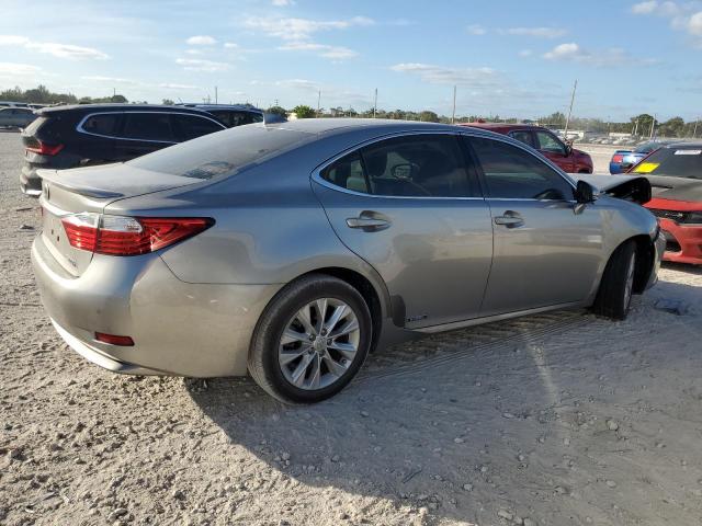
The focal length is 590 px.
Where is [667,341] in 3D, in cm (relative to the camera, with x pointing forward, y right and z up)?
(464, 248, -61)

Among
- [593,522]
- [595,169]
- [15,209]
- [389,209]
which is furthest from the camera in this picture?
[595,169]

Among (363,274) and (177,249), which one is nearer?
(177,249)

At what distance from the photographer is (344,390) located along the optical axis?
357 cm

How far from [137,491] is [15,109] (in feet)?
131

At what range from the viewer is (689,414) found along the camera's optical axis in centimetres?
348

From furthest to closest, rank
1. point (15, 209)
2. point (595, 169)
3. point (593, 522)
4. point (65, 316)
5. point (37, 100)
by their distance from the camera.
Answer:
point (37, 100) > point (595, 169) > point (15, 209) > point (65, 316) > point (593, 522)

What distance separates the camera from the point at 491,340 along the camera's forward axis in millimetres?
4473

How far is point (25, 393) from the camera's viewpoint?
334cm

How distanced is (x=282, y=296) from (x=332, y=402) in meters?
0.77

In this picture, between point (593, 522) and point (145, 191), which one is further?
point (145, 191)

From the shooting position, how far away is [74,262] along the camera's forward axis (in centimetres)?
296

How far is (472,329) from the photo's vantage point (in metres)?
4.67

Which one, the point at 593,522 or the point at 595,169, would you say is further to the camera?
the point at 595,169

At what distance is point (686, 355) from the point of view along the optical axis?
4.36 meters

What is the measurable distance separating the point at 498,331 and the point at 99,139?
21.0 feet

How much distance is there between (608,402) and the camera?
3.56 m

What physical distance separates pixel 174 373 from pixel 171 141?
267 inches

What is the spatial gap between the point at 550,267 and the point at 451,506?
229cm

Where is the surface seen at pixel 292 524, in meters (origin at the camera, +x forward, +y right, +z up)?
(2.43, -0.24, -1.07)

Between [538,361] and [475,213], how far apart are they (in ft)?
3.77

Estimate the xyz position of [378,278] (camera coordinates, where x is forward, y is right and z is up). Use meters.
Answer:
(3.44, 0.16, -0.09)

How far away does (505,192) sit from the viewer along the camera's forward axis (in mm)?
4129
